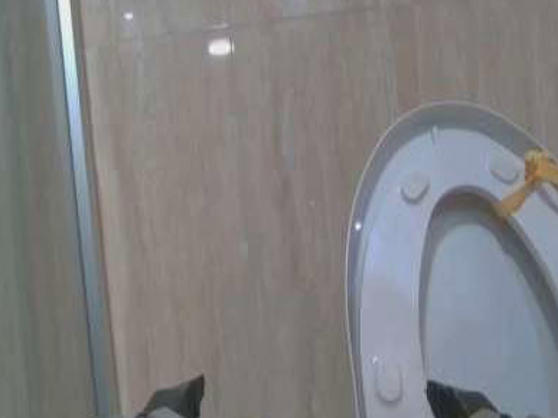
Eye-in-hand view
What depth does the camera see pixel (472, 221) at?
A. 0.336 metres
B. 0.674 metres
B
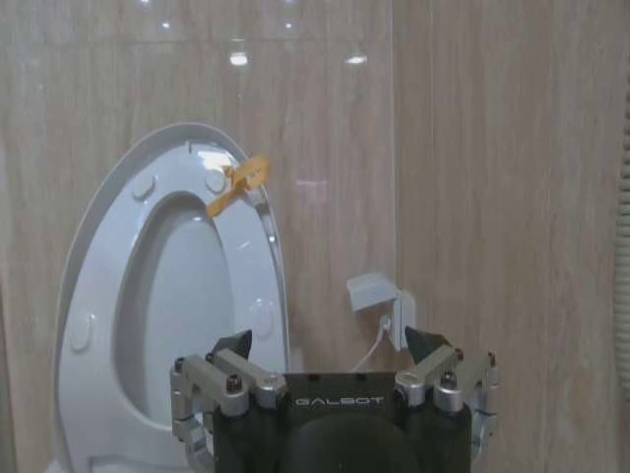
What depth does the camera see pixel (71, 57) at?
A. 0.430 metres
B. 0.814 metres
B
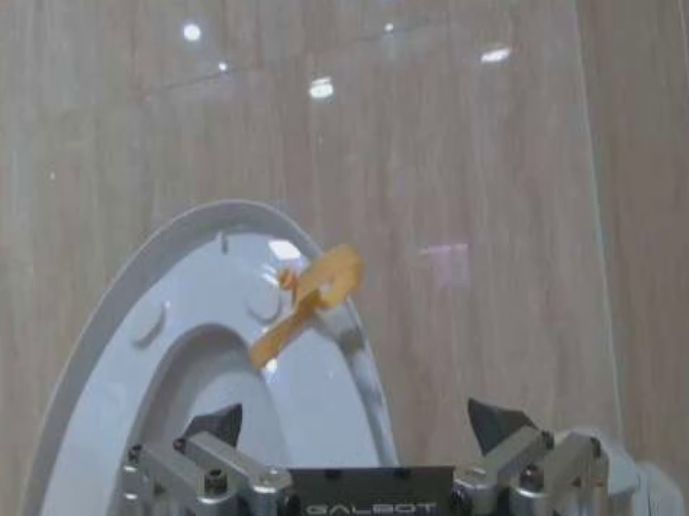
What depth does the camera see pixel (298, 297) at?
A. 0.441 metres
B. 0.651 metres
A
